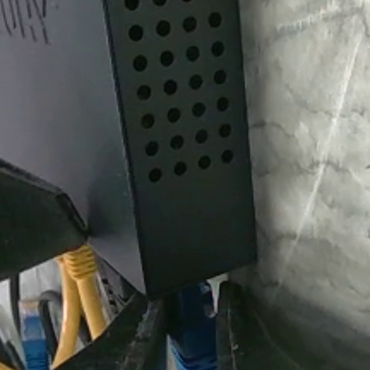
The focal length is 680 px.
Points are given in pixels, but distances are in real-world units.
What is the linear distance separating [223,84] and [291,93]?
0.014 meters

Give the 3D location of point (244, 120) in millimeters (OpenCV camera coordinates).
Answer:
(11, -12, 125)

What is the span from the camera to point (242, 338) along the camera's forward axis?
105 mm

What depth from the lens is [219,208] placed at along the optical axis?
12.8cm

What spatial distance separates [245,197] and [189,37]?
33 millimetres

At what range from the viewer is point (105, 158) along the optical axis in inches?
4.98

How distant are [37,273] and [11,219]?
0.194 meters

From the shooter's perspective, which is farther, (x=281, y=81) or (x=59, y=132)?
(x=59, y=132)

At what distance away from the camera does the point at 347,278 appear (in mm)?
111

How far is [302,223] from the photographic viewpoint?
0.392 ft

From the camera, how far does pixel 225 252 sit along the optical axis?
5.16 inches

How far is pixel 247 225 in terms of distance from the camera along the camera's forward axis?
0.431 feet

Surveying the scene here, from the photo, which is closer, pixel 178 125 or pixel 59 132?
pixel 178 125

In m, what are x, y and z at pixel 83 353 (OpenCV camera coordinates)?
(-0.015, 0.025, 0.101)

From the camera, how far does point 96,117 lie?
126mm

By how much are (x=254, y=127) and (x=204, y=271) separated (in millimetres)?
29

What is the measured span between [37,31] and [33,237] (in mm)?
46

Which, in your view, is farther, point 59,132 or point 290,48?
point 59,132

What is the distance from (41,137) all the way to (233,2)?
67mm

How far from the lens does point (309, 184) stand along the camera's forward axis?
0.114 metres

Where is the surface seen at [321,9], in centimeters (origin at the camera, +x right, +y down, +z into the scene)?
(2.0, -2.6, 10.1)
